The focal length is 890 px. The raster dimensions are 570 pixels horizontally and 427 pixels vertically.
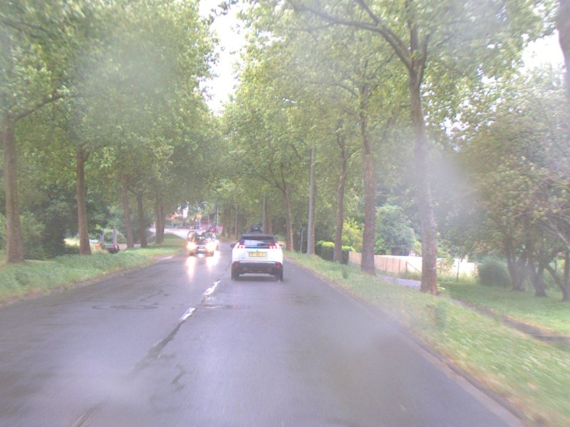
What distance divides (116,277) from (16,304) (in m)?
13.1

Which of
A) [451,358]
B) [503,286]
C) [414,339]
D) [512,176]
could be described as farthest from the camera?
[503,286]

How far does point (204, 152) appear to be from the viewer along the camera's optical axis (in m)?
68.1

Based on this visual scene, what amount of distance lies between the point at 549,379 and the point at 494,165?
3059cm

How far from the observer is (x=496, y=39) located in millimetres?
19873

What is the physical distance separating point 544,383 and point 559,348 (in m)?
3.95

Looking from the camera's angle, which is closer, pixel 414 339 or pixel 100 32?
pixel 414 339

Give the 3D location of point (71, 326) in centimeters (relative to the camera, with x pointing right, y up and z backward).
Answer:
(-356, -179, -1476)

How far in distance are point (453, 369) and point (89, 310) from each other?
909cm

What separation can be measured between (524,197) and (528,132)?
718 cm

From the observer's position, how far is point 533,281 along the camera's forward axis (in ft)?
150

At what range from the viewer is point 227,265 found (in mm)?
29157

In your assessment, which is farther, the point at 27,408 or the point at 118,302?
the point at 118,302

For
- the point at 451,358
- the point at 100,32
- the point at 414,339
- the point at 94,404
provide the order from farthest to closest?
the point at 100,32, the point at 414,339, the point at 451,358, the point at 94,404

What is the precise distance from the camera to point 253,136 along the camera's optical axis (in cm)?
6527

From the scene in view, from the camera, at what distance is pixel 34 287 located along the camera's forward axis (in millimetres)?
21509

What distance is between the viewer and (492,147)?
39.3 metres

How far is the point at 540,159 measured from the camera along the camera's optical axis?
42.7 meters

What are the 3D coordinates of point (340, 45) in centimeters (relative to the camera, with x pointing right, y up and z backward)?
(211, 607, -3362)

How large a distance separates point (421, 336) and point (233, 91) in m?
54.3

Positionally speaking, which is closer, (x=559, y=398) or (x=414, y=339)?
(x=559, y=398)

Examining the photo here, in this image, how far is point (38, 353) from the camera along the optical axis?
37.2 feet

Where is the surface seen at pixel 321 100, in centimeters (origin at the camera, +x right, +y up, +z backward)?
(160, 470, -3881)
